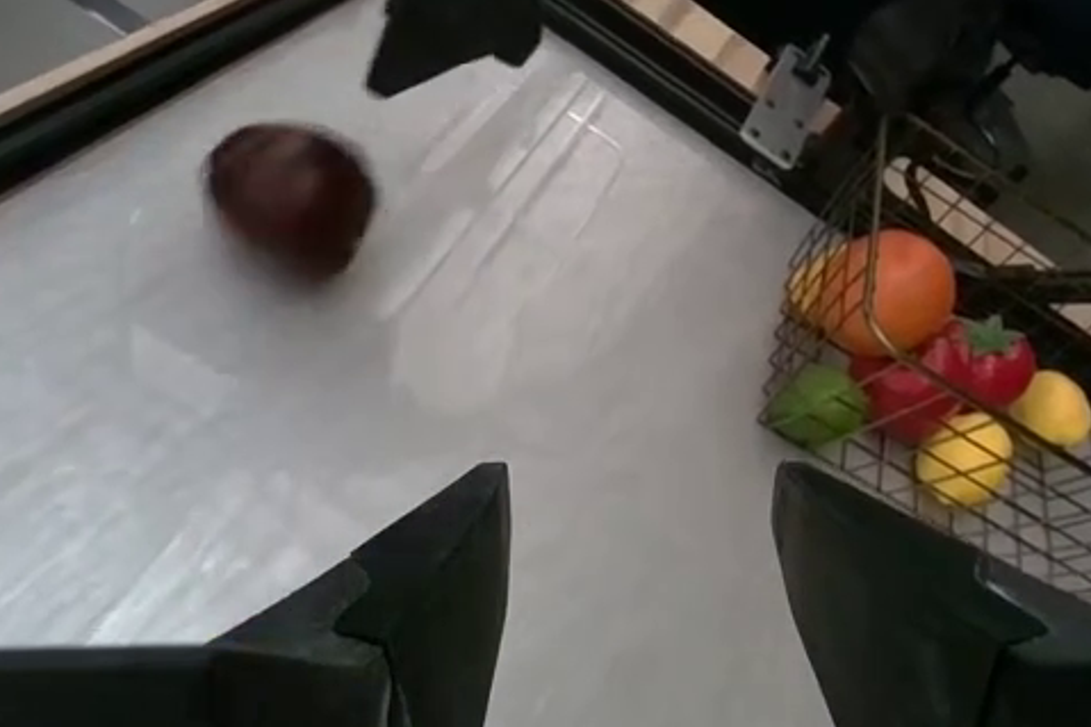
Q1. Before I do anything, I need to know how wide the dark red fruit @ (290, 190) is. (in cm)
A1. About 7 centimeters across.

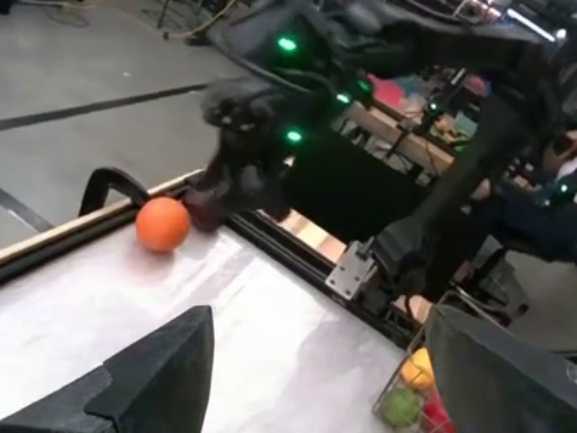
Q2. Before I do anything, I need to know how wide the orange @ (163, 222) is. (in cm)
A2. About 8 centimeters across.

